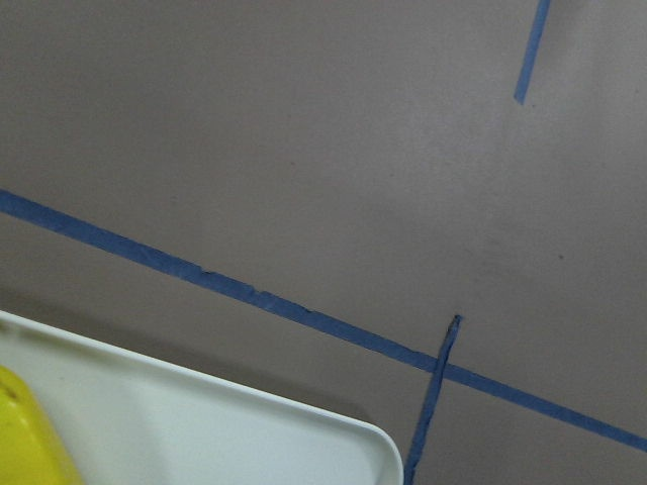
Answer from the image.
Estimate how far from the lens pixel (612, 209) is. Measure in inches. It's roughly 15.2 inches from the lens.
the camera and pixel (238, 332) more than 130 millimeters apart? yes
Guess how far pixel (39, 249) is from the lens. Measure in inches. 8.9 inches.
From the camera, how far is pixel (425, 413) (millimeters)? The depth is 301 millimeters.
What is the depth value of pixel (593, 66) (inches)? About 15.4 inches.
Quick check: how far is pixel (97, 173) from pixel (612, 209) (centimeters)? Around 38.1 centimeters.
